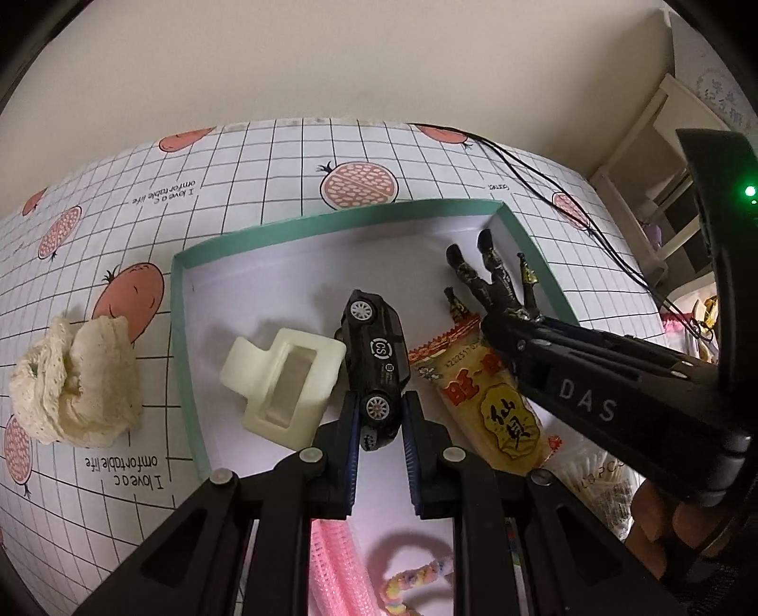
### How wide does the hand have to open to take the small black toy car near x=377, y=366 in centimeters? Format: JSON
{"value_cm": 2.7}

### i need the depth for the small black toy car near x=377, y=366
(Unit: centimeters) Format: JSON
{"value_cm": 12.1}

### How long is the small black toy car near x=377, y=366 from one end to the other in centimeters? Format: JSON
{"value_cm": 6.9}

